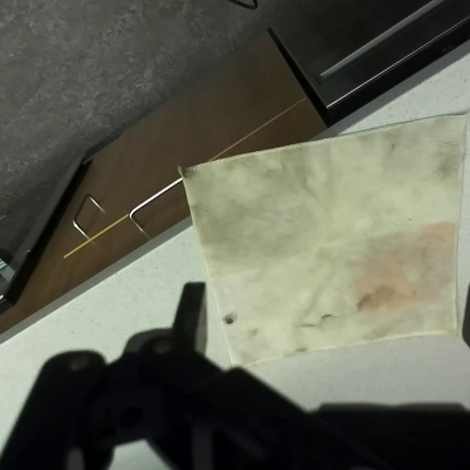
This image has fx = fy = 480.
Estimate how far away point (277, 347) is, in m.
0.633
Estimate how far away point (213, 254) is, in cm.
54.9
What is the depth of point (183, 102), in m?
1.136
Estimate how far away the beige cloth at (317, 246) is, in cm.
54.4
